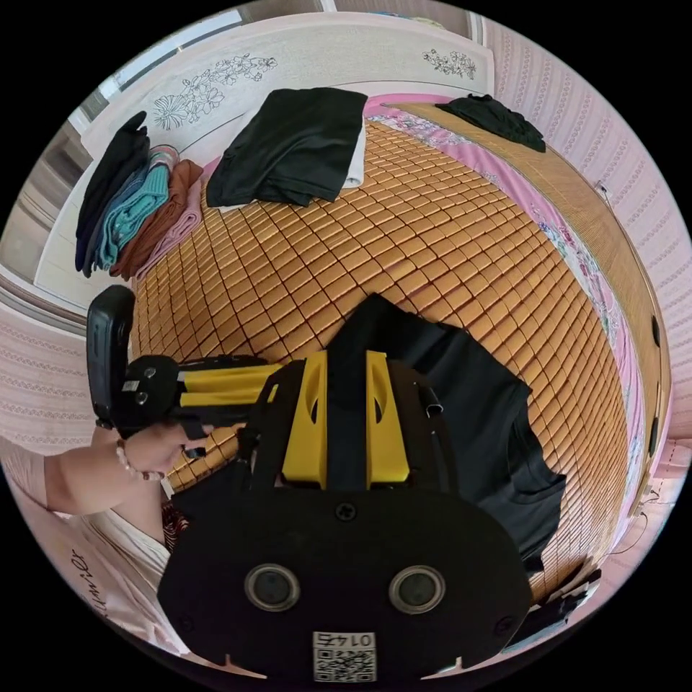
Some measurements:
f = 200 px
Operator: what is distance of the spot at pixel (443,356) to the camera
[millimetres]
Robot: About 202 mm
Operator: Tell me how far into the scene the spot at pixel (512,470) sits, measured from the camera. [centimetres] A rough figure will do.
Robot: About 17 cm
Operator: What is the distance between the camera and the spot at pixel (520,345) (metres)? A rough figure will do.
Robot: About 0.20 m
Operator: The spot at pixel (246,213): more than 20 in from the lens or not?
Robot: No
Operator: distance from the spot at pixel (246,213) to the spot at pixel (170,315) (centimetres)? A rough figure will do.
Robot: About 22 cm
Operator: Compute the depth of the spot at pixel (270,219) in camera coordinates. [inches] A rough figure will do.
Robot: About 11 in
